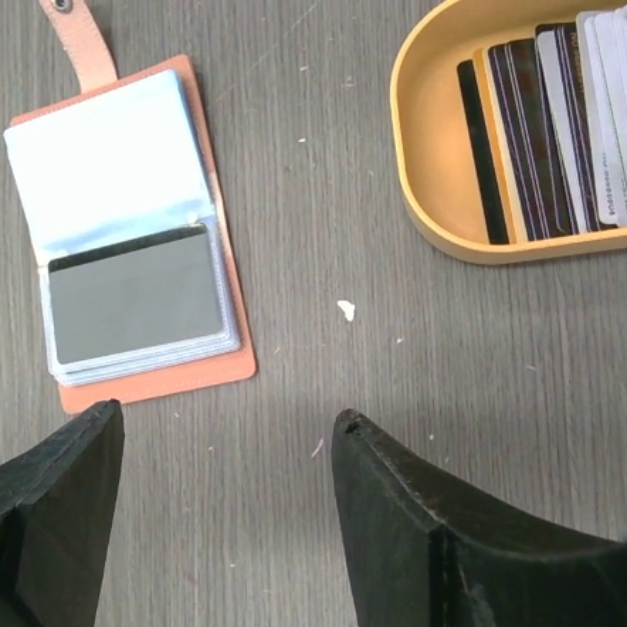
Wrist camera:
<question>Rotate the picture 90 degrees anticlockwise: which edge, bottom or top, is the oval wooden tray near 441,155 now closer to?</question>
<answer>Top</answer>
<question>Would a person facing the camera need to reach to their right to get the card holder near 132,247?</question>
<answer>Yes</answer>
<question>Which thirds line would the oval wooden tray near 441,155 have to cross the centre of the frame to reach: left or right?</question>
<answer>Left</answer>
